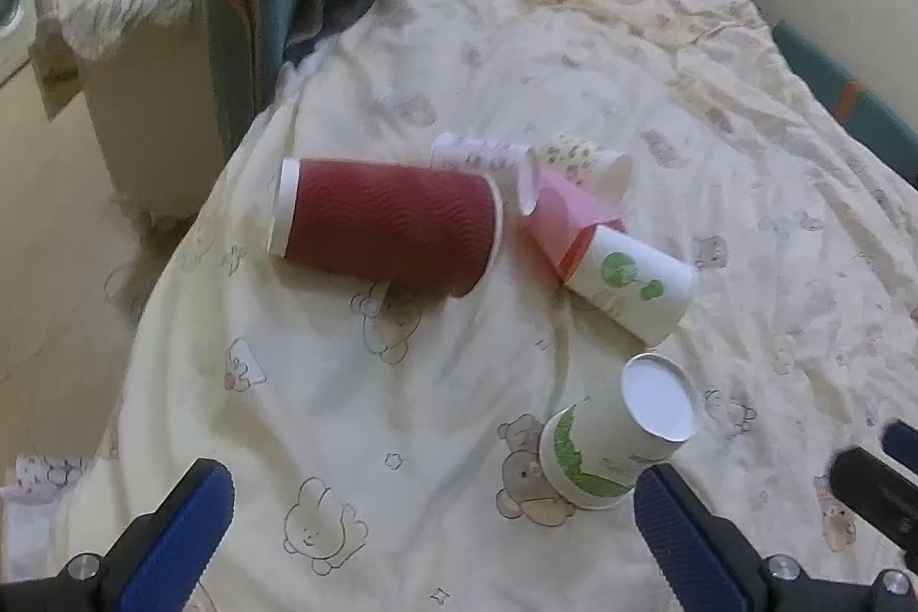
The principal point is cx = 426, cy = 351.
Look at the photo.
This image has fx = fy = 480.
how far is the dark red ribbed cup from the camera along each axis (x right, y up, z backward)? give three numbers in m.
(-0.013, 0.059, -0.267)
